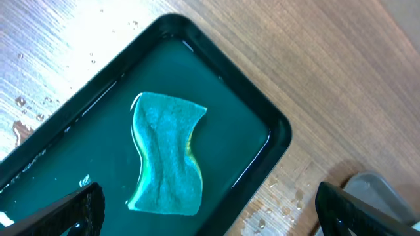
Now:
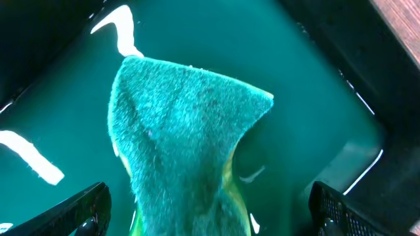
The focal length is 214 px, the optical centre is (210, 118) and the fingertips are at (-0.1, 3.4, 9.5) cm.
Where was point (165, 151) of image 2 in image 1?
[158, 133]
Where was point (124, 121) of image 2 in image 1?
[141, 119]
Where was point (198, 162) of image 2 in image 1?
[174, 137]
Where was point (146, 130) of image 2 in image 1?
[150, 124]
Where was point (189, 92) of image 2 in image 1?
[169, 106]
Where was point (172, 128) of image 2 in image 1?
[162, 122]
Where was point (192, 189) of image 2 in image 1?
[171, 148]
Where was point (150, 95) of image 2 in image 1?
[152, 108]
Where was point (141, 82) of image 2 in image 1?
[149, 103]
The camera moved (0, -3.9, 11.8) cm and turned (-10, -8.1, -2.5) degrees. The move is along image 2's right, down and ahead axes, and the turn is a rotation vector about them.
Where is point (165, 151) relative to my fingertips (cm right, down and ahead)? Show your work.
In image 1: (158, 133)
Lens distortion: small
Corrected for the turn = (158, 133) rotated by (10, 8.1, 2.5) degrees = (189, 94)
Shift in y = 94 - 151 = -57 px
Pixels from centre = 94 - 118 = -24 px
Depth = (focal length × move down - pixels from centre × move ahead) / shift = (214 × (-3.9) - (-24) × 11.8) / (-57) = (-834.6 - (-283.2)) / (-57) = -551.4 / (-57) = 9.7 cm
Right of the camera = (x - centre x) × depth / focal length = (165 - 210) × 9.7 / 214 = -2.0 cm
Down from the camera = (y - centre y) × depth / focal length = (151 - 118) × 9.7 / 214 = 1.5 cm
Offset = (right, down, depth) - fingertips = (-2.0, 1.5, 9.7) - (-0.1, 3.4, 9.5) = (-1.9, -1.9, 0.2) cm
Between the fingers? maybe
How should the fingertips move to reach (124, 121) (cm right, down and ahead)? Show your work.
In image 1: (141, 119)
Lens distortion: small
Corrected for the turn = (141, 119) rotated by (10, 8.1, 2.5) degrees = (173, 80)
Shift in x = 173 - 124 = 49 px
Pixels from centre = 173 - 210 = -37 px
Depth = (focal length × move right - pixels from centre × move ahead) / shift = (214 × 0 - (-37) × 11.8) / 49 = (0 - (-436.6)) / 49 = 436.6 / 49 = 8.9 cm
Right of the camera = (x - centre x) × depth / focal length = (124 - 210) × 8.9 / 214 = -3.6 cm
Down from the camera = (y - centre y) × depth / focal length = (121 - 118) × 8.9 / 214 = 0.1 cm
Offset = (right, down, depth) - fingertips = (-3.6, 0.1, 8.9) - (-0.1, 3.4, 9.5) = (-3.5, -3.3, -0.6) cm
Between the fingers? no
